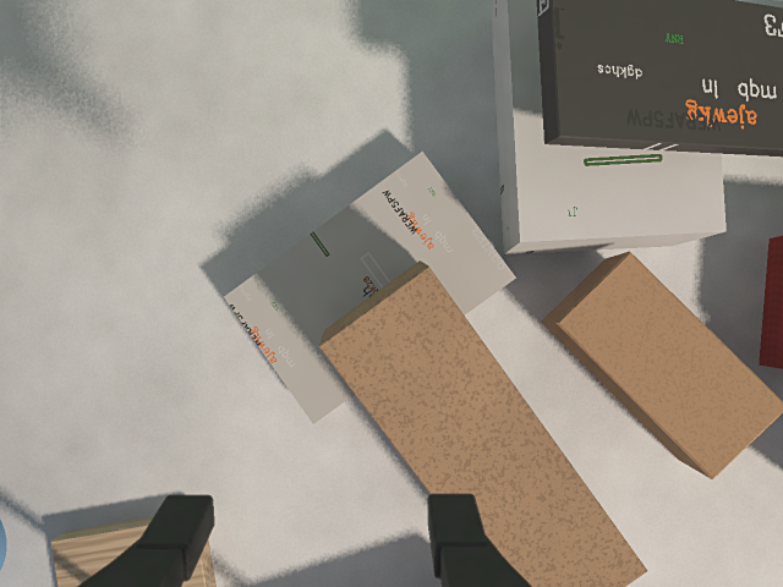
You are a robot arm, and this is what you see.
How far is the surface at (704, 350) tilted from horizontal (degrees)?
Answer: 0 degrees
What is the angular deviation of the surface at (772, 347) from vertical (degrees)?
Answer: 0 degrees
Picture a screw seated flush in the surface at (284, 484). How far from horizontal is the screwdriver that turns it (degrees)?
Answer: 90 degrees
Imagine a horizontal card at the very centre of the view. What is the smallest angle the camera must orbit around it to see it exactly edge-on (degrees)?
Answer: 86 degrees
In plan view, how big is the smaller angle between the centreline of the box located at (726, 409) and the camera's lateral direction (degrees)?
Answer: 46 degrees
